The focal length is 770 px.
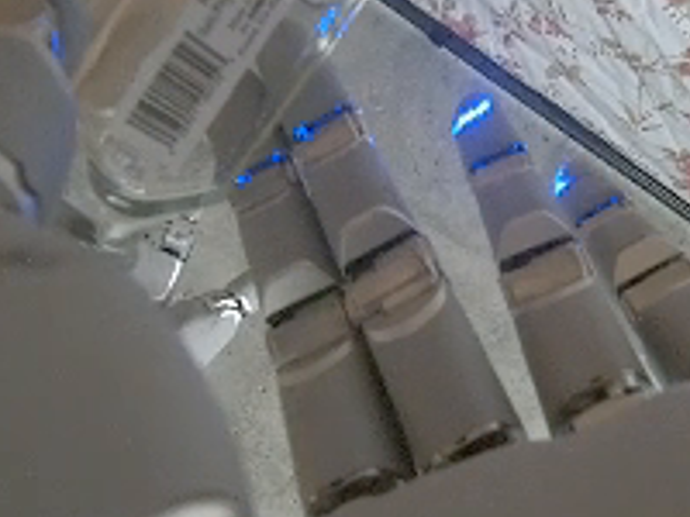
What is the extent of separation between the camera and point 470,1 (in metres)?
0.879

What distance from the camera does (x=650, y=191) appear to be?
105.7 centimetres

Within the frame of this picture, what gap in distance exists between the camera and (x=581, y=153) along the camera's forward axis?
105.9 cm

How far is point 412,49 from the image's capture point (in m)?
1.027

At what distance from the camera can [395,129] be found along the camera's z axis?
1023 millimetres

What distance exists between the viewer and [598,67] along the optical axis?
33.55 inches

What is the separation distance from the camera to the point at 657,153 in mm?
950

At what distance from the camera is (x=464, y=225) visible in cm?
103.2
